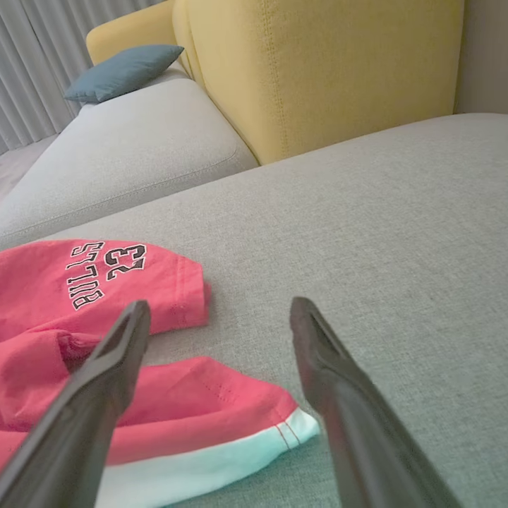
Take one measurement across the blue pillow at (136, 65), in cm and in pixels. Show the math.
True size ~ 57.0 cm
Opposite edges: (70, 99), (178, 45)
Size in the image = sqrt((178 - 70)**2 + (99 - 45)**2) = 121 px
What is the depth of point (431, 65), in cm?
49.6
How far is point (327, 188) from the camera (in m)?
0.330
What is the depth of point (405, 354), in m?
0.183
